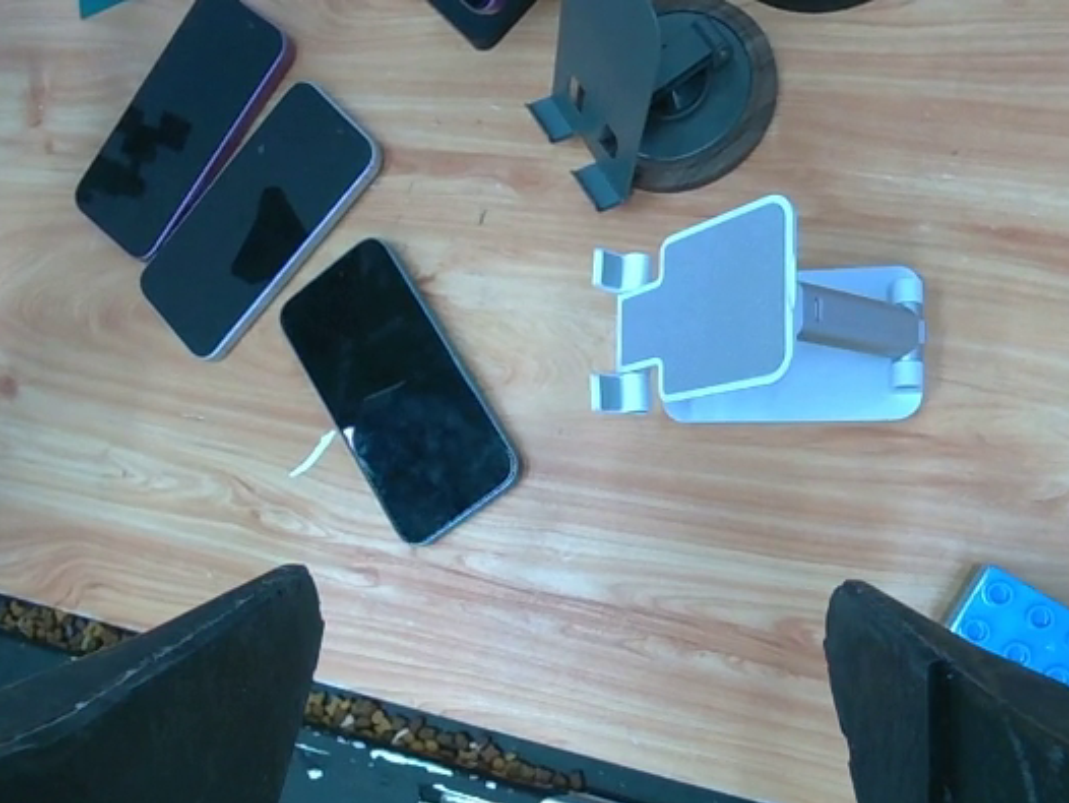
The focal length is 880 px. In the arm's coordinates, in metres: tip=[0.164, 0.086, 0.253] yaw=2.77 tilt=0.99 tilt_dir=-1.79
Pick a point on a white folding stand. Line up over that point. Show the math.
White folding stand: at (775, 344)
Spot straight below the gripper: (724, 573)
Offset right in the picture ≈ 0.029 m
Offset up in the picture ≈ 0.076 m
Picture right, in the arm's axes = (cos(yaw), sin(yaw)) = (cos(2.77), sin(2.77)) = (-0.932, 0.363)
Picture up, in the arm's axes = (-sin(yaw), cos(yaw)) = (-0.363, -0.932)
Move = offset right × picture right + offset up × picture up = 0.029 × (-0.932, 0.363) + 0.076 × (-0.363, -0.932) = (-0.055, -0.060) m
Goal = tip + move = (0.164, 0.086) + (-0.055, -0.060) = (0.109, 0.026) m
Distance to move = √((-0.055)² + (-0.060)²) = 0.081 m
Lined up before the move (within 0.02 m)? 0.081 ≥ 0.02, so no
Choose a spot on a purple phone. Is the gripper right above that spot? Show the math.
Purple phone: at (226, 59)
Spot straight below the gripper: (724, 573)
Offset right in the picture ≈ -0.259 m
Offset up in the picture ≈ 0.276 m
Picture right, in the arm's axes = (cos(yaw), sin(yaw)) = (cos(2.77), sin(2.77)) = (-0.932, 0.363)
Picture up, in the arm's axes = (-sin(yaw), cos(yaw)) = (-0.363, -0.932)
Move = offset right × picture right + offset up × picture up = -0.259 × (-0.932, 0.363) + 0.276 × (-0.363, -0.932) = (0.141, -0.351) m
Goal = tip + move = (0.164, 0.086) + (0.141, -0.351) = (0.305, -0.265) m
Distance to move = √(0.141² + (-0.351)²) = 0.378 m
Lined up (within 0.02 m)? 0.378 ≥ 0.02, so no
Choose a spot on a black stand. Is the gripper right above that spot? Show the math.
Black stand: at (663, 153)
Spot straight below the gripper: (724, 573)
Offset right in the picture ≈ -0.021 m
Offset up in the picture ≈ 0.189 m
Picture right, in the arm's axes = (cos(yaw), sin(yaw)) = (cos(2.77), sin(2.77)) = (-0.932, 0.363)
Picture up, in the arm's axes = (-sin(yaw), cos(yaw)) = (-0.363, -0.932)
Move = offset right × picture right + offset up × picture up = -0.021 × (-0.932, 0.363) + 0.189 × (-0.363, -0.932) = (-0.049, -0.184) m
Goal = tip + move = (0.164, 0.086) + (-0.049, -0.184) = (0.115, -0.098) m
Distance to move = √((-0.049)² + (-0.184)²) = 0.190 m
Lined up (within 0.02 m)? 0.190 ≥ 0.02, so no
